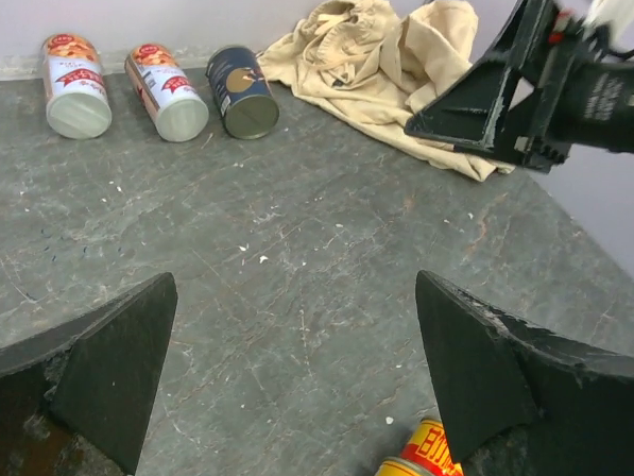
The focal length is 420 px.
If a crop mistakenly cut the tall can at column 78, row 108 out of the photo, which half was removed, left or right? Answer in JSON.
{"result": "left"}

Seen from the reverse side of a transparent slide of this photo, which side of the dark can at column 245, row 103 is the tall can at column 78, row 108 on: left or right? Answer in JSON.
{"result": "right"}

